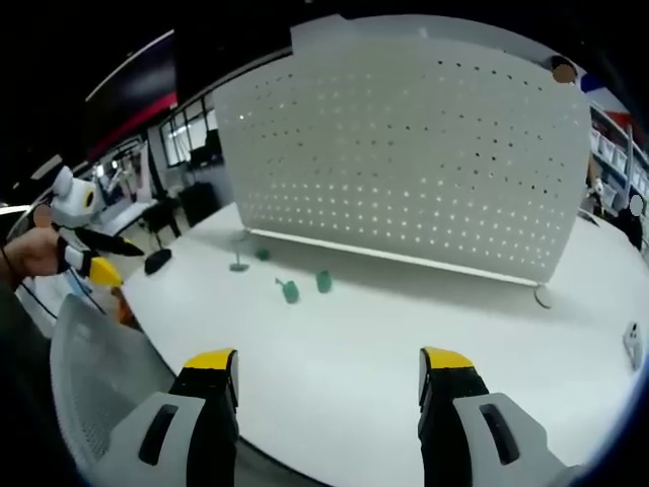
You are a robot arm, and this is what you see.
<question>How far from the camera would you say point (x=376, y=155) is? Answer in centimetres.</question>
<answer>29.4 centimetres</answer>
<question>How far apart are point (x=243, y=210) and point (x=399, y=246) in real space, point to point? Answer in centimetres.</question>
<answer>37.0 centimetres</answer>
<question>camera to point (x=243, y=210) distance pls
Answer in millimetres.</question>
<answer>497 millimetres</answer>
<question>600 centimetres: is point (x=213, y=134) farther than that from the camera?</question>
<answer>no</answer>
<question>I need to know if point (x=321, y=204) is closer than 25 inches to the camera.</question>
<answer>yes</answer>
